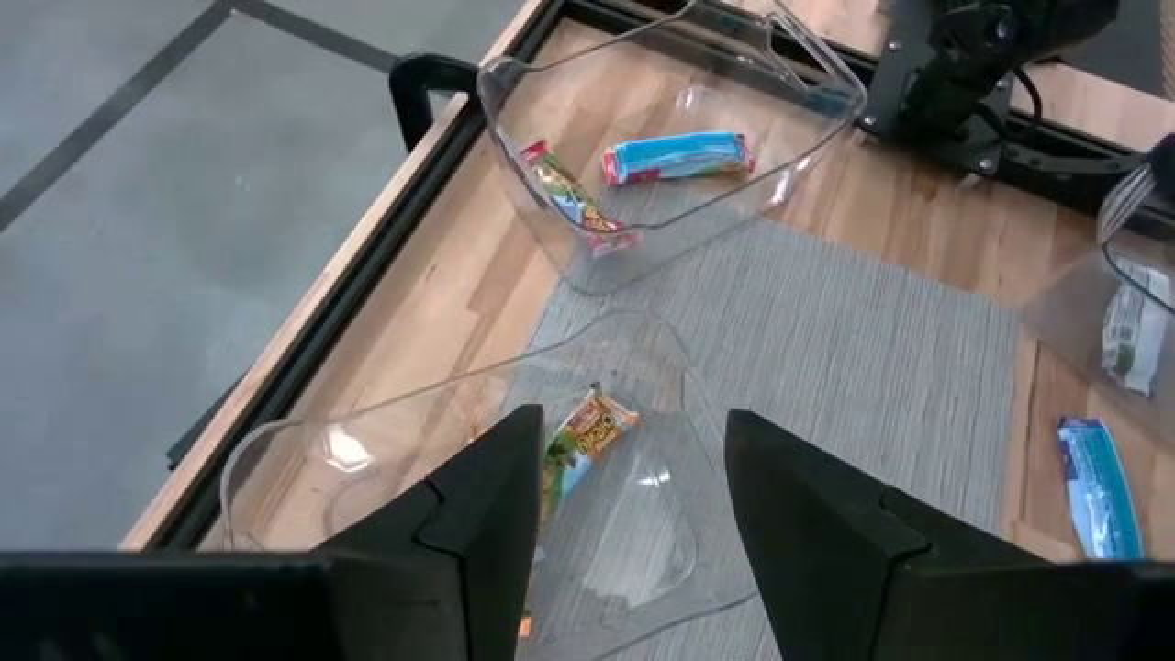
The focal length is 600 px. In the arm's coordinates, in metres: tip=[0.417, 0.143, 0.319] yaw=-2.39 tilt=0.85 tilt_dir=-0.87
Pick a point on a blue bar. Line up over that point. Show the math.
Blue bar: at (678, 156)
Going straight down, the gripper lands at: (581, 600)
Gap right in the picture ≈ 0.079 m
Gap up in the picture ≈ 0.341 m
Picture right, in the arm's axes = (cos(yaw), sin(yaw)) = (cos(-2.39), sin(-2.39)) = (-0.731, -0.683)
Picture up, in the arm's axes = (-sin(yaw), cos(yaw)) = (0.683, -0.731)
Move = gap right · picture right + gap up · picture up = 0.079 · (-0.731, -0.683) + 0.341 · (0.683, -0.731) = (0.175, -0.303) m
New position = tip + move = (0.417, 0.143) + (0.175, -0.303) = (0.592, -0.160) m
Length of the move = √(0.175² + (-0.303)²) = 0.350 m
Lined up before moving (within 0.02 m)? 0.350 ≥ 0.02, so no
